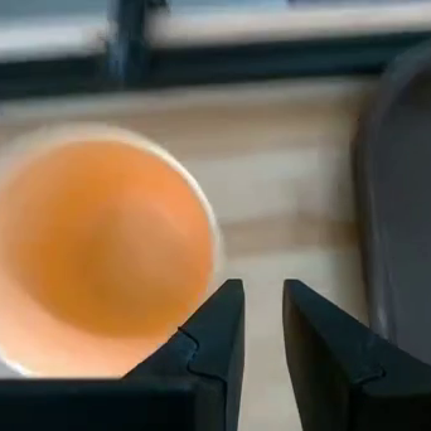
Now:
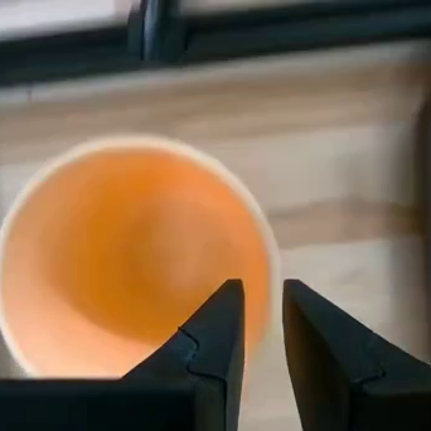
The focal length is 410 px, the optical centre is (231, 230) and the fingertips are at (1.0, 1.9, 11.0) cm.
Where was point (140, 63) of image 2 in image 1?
[110, 85]
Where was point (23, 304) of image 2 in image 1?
out of view
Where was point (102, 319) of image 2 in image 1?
[68, 316]
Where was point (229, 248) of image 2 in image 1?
[187, 252]
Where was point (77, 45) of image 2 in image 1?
[50, 71]
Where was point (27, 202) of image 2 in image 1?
out of view
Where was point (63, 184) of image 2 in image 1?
[31, 178]
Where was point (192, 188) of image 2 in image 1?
[153, 189]
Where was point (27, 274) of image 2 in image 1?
out of view
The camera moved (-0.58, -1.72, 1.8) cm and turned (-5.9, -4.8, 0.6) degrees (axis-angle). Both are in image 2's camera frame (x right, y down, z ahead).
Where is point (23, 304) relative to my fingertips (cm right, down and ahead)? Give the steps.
Match in image 1: out of view, so can't triangulate
Estimated depth: about 12.8 cm
Right of the camera = (x - centre x) * depth / focal length = (23 - 231) * 12.8 / 410 = -6.5 cm
Down from the camera = (y - centre y) * depth / focal length = (304 - 230) * 12.8 / 410 = 2.3 cm
Offset = (right, down, depth) - fingertips = (-6.5, 2.3, 12.8) - (1.0, 1.9, 11.0) = (-7.5, 0.4, 1.8) cm
Would closing now pinch that exact spot? no
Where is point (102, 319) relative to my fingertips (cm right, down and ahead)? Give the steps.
Match in image 1: (68, 316)
Lens distortion: small
Without the rotation = (68, 316) rotated by (5.9, 4.8, -0.6) degrees = (109, 272)
Disparity in y = 272 - 319 = -47 px
Pixels from centre = 272 - 230 = 42 px
Depth = (focal length * move down - pixels from centre * move ahead) / disparity = (410 * (-1.72) - 42 * 1.8) / (-47) = (-705.2 - 75.6) / (-47) = -780.8 / (-47) = 16.6 cm
Right of the camera = (x - centre x) * depth / focal length = (102 - 231) * 16.6 / 410 = -5.2 cm
Down from the camera = (y - centre y) * depth / focal length = (319 - 230) * 16.6 / 410 = 3.6 cm
Offset = (right, down, depth) - fingertips = (-5.2, 3.6, 16.6) - (1.0, 1.9, 11.0) = (-6.2, 1.7, 5.6) cm
Would closing now pinch that exact spot? no
